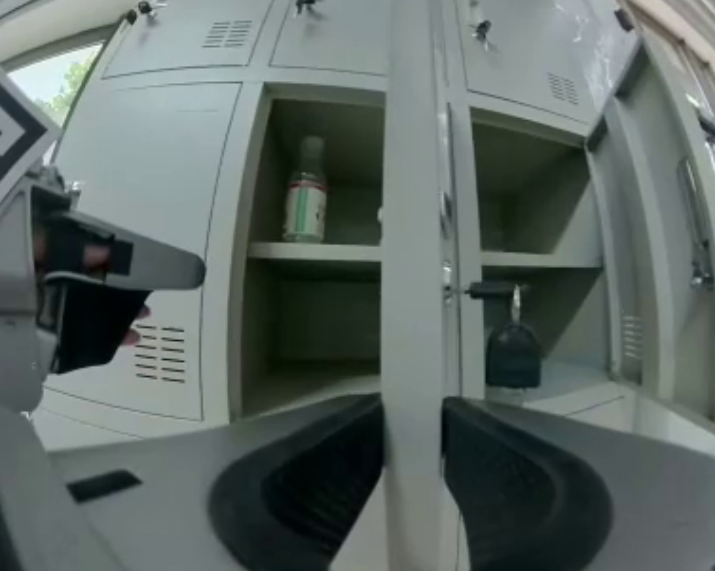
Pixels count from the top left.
(1) what depth is the spot at column 406, row 67 at
[centimeters] Return JSON.
Solution: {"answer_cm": 10.1}
(2) What's the z-distance of the spot at column 624, row 38 from the camera (centimeters)? Return JSON.
Solution: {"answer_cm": 95.7}
(3) Estimate how far from the lens the spot at column 179, row 143 is. [centimeters] Return JSON.
Solution: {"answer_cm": 31.8}
(4) Depth to the spot at column 461, row 116, please. [centimeters] Return JSON.
Solution: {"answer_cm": 34.2}
(5) How far into the scene is the spot at column 228, row 294, counting from the camera (centimeters)? Return JSON.
Solution: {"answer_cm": 31.0}
(6) Does the spot at column 473, row 257 sit beyond the 75 cm mark from the camera? Return JSON.
Solution: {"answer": false}
(7) Compute the depth of the spot at column 543, row 133 in camera coordinates. [centimeters] Return JSON.
Solution: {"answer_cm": 36.8}
